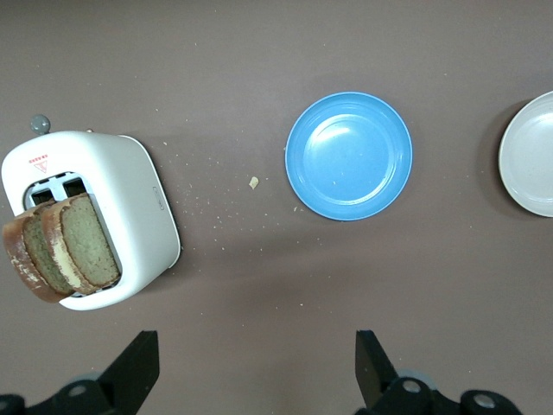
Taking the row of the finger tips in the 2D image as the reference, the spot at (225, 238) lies above it.
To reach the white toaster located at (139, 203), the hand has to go left.
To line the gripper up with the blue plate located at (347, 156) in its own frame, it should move 11.9 cm to the right and 11.7 cm up.
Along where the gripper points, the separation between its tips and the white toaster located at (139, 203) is 29.2 cm.
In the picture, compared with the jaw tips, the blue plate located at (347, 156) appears higher.
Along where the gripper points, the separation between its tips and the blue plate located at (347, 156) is 38.2 cm.
